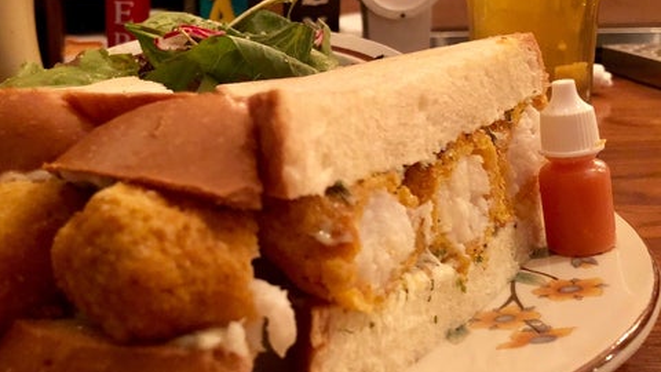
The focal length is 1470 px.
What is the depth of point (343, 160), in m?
0.40
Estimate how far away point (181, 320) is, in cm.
35.4
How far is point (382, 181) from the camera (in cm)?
41.6
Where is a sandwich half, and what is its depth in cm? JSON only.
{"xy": [395, 203], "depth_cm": 42.6}
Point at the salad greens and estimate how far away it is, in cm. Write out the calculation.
Location: (203, 50)
Opposite edges: (4, 83), (329, 36)
Apparent size = sqrt((329 - 4)^2 + (83 - 36)^2) = 328 px
True size: about 12.9 cm
Depth = focal length * true size / apparent size = 1470 * 12.9 / 328 = 57.8 cm
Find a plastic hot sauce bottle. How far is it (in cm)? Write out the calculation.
Location: (574, 177)
Opposite edges: (562, 80), (584, 256)
Apparent size = sqrt((584 - 562)^2 + (256 - 80)^2) = 177 px
True size: about 5.9 cm
Depth = focal length * true size / apparent size = 1470 * 5.9 / 177 = 49.0 cm
